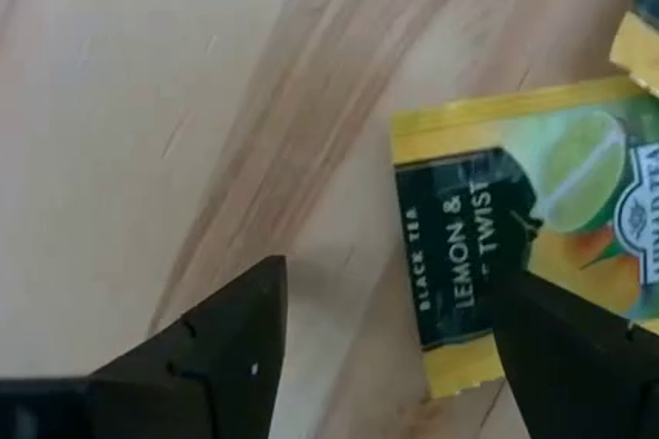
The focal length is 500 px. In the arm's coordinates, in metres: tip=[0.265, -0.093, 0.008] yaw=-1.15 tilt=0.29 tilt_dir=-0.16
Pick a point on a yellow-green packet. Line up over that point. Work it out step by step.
Yellow-green packet: at (561, 221)
Where the gripper would land: (383, 267)
Error right in the picture ≈ 0.041 m
Error up in the picture ≈ 0.011 m
Picture right, in the arm's axes = (cos(yaw), sin(yaw)) = (cos(-1.15), sin(-1.15)) = (0.408, -0.913)
Picture up, in the arm's axes = (-sin(yaw), cos(yaw)) = (0.913, 0.408)
Move = error right * picture right + error up * picture up = 0.041 * (0.408, -0.913) + 0.011 * (0.913, 0.408) = (0.027, -0.033) m
New position = tip + move = (0.265, -0.093) + (0.027, -0.033) = (0.292, -0.126) m
Length of the move = sqrt(0.027^2 + (-0.033)^2) = 0.043 m
Lined up already (within 0.02 m)? 0.043 >= 0.02, so no
